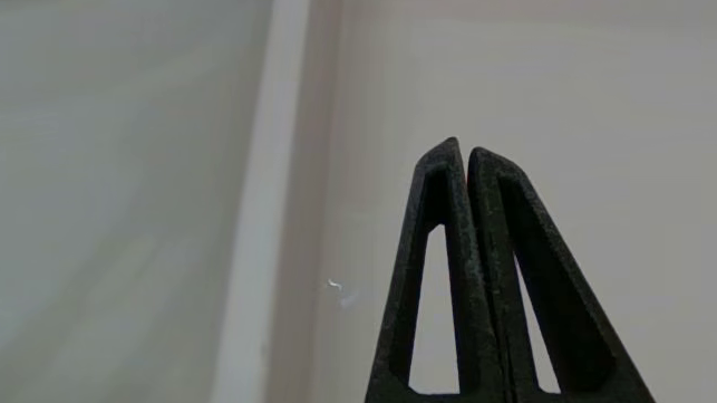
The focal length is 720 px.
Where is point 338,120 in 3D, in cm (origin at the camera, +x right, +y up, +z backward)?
(-0.7, 3.2, -28.3)

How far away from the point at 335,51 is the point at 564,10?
0.328 ft

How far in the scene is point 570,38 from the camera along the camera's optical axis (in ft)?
0.96

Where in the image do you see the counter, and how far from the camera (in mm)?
[707,131], 262 mm

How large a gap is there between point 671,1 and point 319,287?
0.637 ft

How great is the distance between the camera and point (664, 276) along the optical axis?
0.775 feet

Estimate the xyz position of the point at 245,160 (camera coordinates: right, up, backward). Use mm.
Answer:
(-36, 13, -237)

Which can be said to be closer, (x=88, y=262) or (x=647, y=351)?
(x=647, y=351)

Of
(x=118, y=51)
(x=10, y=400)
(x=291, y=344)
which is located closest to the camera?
(x=291, y=344)

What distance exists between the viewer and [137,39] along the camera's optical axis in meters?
0.36

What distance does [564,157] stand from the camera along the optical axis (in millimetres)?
263

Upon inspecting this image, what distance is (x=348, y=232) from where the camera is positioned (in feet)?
0.84

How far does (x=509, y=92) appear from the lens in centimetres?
28.1

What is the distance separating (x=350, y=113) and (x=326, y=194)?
1.52 inches

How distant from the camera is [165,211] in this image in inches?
11.67

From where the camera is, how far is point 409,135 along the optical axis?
275 mm

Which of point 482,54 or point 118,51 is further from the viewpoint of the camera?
point 118,51

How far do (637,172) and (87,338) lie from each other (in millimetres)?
221
